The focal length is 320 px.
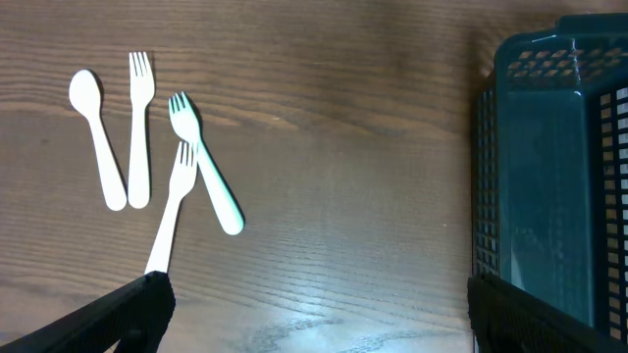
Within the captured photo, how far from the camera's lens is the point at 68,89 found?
0.35 metres

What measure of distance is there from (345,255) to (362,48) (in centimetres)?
20.7

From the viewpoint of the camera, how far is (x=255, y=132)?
12.85 inches

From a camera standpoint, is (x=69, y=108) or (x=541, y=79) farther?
(x=69, y=108)

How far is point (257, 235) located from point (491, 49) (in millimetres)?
293

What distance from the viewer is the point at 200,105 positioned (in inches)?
13.16

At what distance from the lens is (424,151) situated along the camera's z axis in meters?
0.31

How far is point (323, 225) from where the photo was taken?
0.31m

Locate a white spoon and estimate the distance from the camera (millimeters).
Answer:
(96, 137), 343 millimeters

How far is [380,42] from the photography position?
319mm

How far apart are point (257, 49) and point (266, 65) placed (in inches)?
0.78

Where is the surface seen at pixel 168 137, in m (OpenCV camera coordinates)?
(-0.156, -0.042, 0.336)

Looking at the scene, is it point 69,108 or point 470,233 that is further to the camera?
point 69,108

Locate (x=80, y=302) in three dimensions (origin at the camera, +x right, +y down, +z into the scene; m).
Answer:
(-0.250, 0.133, 0.335)

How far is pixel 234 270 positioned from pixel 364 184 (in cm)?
15.6

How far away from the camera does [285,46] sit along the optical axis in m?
0.33

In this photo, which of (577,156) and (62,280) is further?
(62,280)

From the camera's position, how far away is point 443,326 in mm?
297
